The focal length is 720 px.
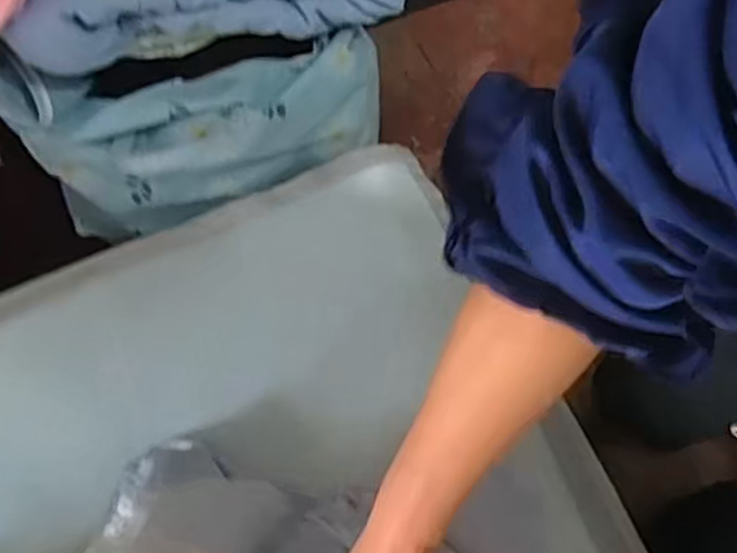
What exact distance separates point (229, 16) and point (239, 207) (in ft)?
0.69

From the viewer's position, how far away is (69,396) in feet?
2.36

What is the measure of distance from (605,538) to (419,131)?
0.87 meters

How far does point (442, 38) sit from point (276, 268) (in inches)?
35.11

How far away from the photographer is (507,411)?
1.161ft

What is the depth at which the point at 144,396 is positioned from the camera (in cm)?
72.0

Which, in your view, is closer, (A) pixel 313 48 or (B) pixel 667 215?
(B) pixel 667 215

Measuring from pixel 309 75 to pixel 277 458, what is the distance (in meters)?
0.39

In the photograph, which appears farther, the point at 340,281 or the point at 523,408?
the point at 340,281

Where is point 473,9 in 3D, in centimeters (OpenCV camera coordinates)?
(22.4, -56.7, 146.1)

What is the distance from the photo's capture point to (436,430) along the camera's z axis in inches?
14.53

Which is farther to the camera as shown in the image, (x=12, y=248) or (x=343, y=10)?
(x=12, y=248)

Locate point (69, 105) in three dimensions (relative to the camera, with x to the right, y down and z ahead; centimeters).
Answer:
(-32.6, -18.9, 77.9)

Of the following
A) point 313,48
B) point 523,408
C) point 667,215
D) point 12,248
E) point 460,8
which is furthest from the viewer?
point 460,8

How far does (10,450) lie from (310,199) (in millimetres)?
377

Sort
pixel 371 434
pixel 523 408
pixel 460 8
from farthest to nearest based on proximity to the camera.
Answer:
pixel 460 8, pixel 371 434, pixel 523 408

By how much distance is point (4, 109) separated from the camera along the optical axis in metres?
0.78

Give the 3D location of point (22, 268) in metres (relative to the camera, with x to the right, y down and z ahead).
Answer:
(-0.491, -0.016, 1.046)

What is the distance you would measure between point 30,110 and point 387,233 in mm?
403

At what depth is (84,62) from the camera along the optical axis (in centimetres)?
70.6

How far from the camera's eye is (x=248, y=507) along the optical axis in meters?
0.57

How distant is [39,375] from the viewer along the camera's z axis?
0.72 m

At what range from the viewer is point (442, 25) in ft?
4.77
